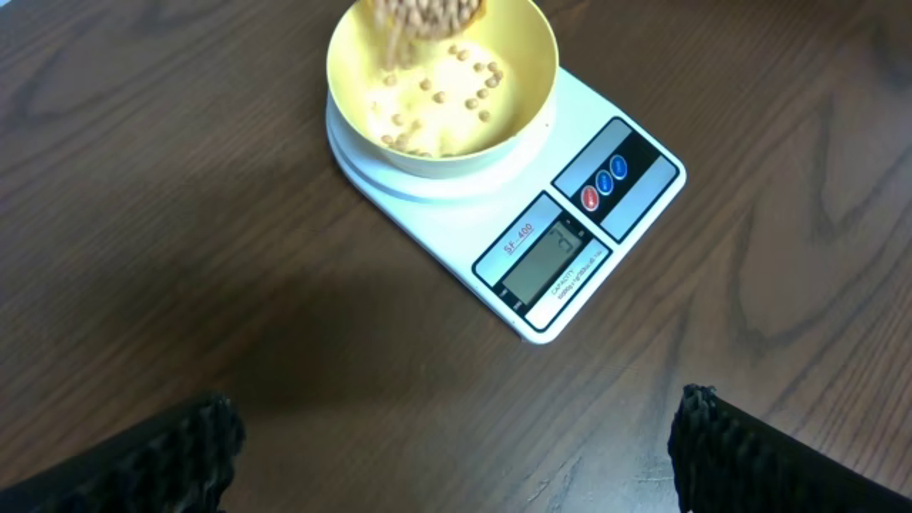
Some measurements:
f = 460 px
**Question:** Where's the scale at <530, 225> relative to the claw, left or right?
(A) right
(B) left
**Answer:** A

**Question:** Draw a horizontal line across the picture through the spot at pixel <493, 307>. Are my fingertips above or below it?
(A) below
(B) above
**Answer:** A

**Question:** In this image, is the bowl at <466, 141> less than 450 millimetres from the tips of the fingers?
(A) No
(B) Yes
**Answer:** B

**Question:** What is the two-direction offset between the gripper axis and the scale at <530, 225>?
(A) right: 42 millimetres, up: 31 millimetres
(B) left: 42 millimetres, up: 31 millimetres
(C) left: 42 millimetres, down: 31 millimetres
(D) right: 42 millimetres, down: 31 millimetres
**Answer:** D

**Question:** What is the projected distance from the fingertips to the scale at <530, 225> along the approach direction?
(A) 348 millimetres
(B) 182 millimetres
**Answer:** B

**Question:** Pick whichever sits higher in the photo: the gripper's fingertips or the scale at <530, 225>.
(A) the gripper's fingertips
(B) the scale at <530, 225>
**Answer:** B

